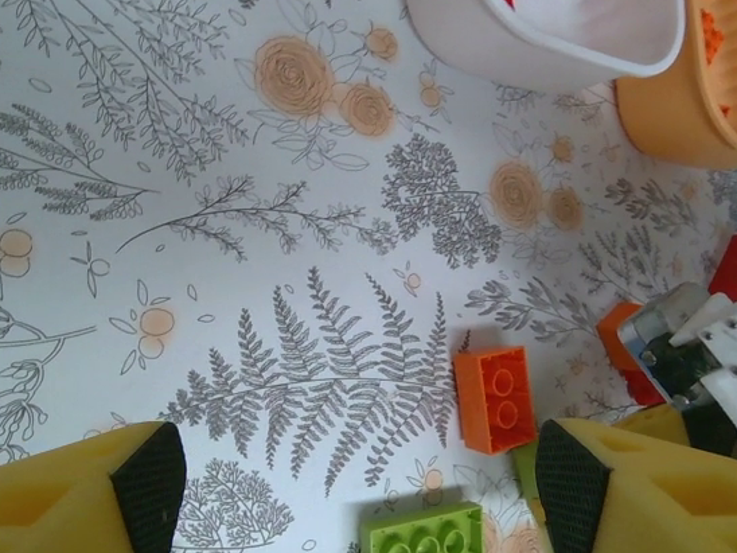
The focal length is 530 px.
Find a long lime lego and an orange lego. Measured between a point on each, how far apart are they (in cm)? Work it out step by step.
Long lime lego: at (427, 541), depth ≈ 24.3 cm
Orange lego: at (494, 397), depth ≈ 26.0 cm
Offset in the image plane ≈ 7.3 cm
Depth offset = 26.0 - 24.3 = 1.7 cm
Distance = sqrt(offset in the image plane^2 + depth offset^2) = sqrt(7.3^2 + 1.7^2) = 7.5 cm
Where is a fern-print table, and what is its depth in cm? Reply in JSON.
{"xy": [119, 198], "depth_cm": 20.8}
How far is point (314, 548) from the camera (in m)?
0.228
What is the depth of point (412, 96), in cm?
28.2
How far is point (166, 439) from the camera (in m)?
0.086
